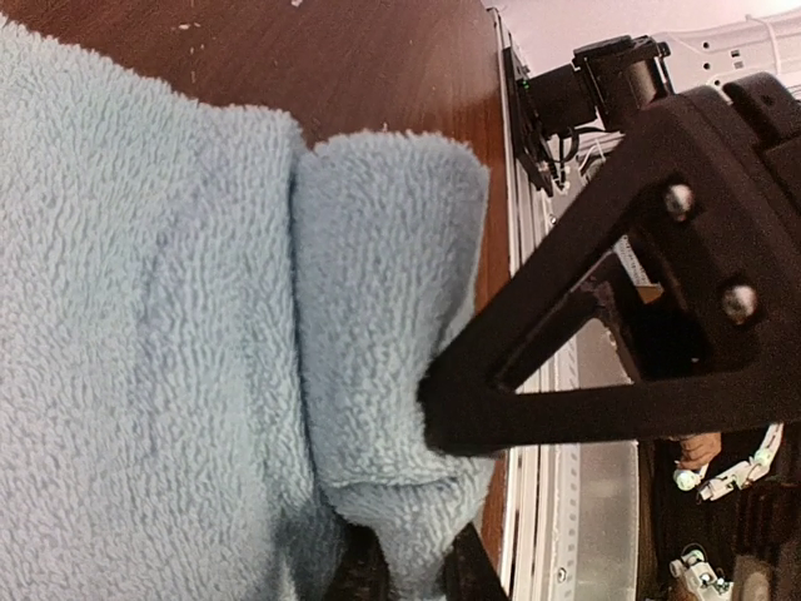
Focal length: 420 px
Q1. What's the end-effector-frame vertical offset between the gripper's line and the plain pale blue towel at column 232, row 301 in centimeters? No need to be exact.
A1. Up by 6 cm.

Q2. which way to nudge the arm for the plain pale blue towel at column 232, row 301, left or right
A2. Left.

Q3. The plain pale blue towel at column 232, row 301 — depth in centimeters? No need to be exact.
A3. 7 cm.

